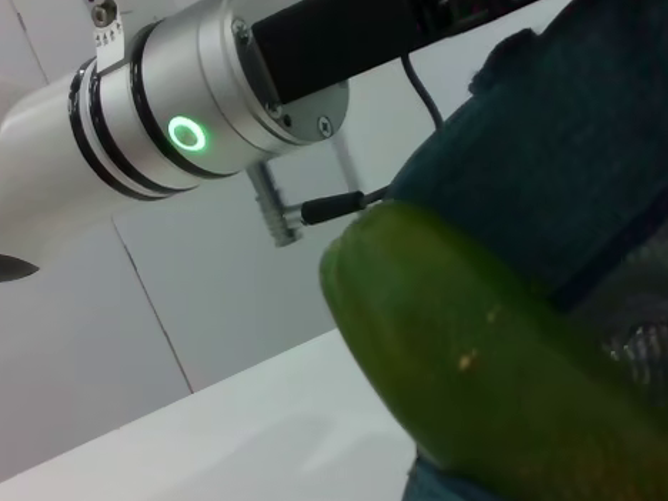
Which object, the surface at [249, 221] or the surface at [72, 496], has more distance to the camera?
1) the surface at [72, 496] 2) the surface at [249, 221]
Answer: 2
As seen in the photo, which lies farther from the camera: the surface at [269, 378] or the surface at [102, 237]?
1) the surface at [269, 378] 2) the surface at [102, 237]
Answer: 2
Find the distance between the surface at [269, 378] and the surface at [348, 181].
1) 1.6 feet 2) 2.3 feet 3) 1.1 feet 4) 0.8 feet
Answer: 2
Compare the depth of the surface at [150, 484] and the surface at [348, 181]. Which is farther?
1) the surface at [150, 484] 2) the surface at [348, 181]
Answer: 2
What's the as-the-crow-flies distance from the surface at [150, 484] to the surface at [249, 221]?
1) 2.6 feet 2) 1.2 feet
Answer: 1
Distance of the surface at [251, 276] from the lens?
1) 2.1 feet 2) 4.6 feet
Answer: 2
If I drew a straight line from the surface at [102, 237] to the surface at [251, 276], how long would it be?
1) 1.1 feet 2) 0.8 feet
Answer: 2
